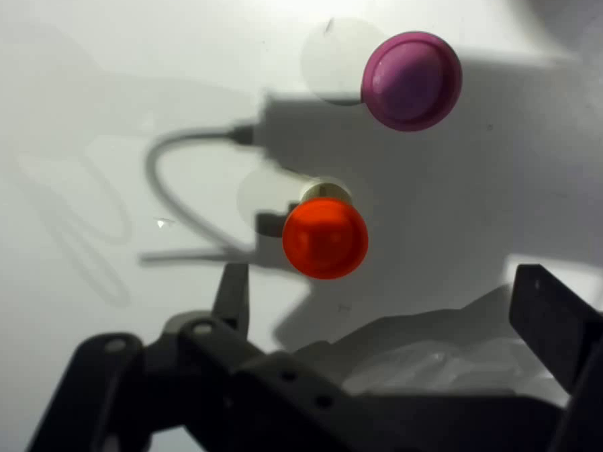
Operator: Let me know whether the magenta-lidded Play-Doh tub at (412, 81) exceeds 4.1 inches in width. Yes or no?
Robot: No.
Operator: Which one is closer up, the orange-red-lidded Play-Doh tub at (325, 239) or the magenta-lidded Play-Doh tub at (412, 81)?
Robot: The magenta-lidded Play-Doh tub.
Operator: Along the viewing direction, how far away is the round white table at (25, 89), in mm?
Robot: 335 millimeters.
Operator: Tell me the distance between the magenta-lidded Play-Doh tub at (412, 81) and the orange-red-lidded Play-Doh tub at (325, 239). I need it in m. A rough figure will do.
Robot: 0.10 meters.
